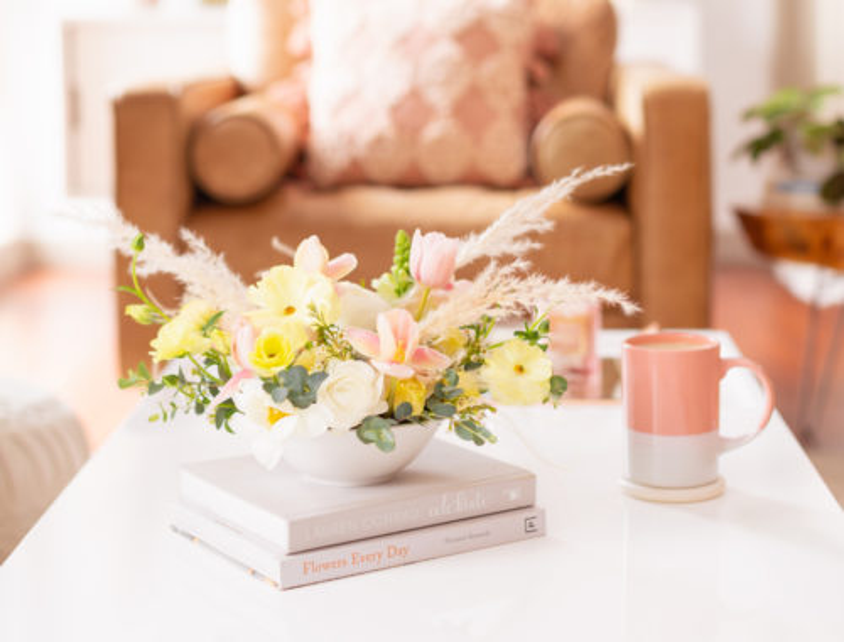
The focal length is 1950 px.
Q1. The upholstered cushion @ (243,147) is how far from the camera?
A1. about 303 centimeters

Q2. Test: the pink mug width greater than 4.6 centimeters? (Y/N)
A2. Y

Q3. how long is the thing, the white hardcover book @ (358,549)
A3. about 25 centimeters

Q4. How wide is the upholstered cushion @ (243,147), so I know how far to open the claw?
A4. about 18 centimeters

